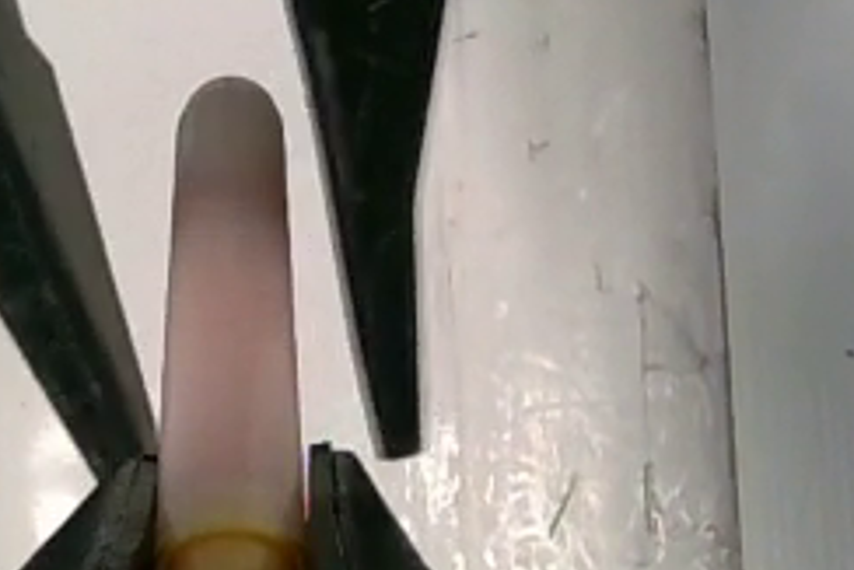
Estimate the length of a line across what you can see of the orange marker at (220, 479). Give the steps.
Real size: about 1.4 cm
Edge pixels: (159, 479), (302, 479)
Apparent size = 302 - 159 = 143 px
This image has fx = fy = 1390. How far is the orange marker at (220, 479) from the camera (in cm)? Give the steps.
Depth = focal length * real size / apparent size = 1390 * 1.4 / 143 = 13.6 cm
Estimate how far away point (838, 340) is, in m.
0.283
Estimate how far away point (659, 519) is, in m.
0.321
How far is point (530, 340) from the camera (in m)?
0.353
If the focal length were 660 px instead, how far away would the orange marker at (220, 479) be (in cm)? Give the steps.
Depth = focal length * real size / apparent size = 660 * 1.4 / 143 = 6.5 cm
